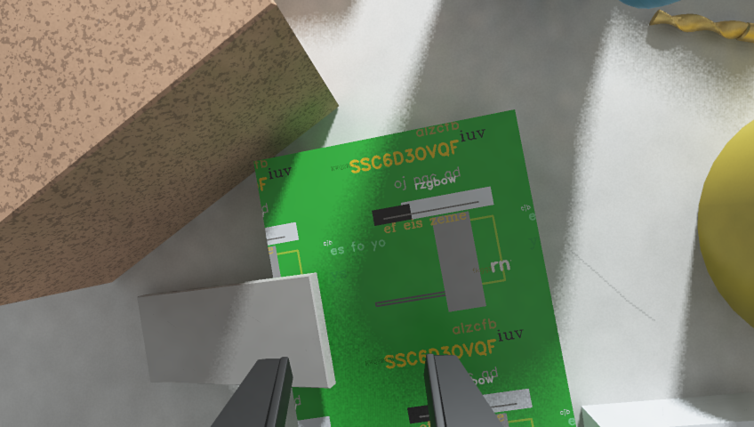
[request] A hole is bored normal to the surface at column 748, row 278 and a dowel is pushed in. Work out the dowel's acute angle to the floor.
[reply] about 0 deg
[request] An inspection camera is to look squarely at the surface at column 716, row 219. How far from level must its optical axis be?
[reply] about 0 deg
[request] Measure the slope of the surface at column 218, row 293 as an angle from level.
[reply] about 21 deg
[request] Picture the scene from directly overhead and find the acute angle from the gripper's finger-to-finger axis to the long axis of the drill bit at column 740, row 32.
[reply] about 13 deg
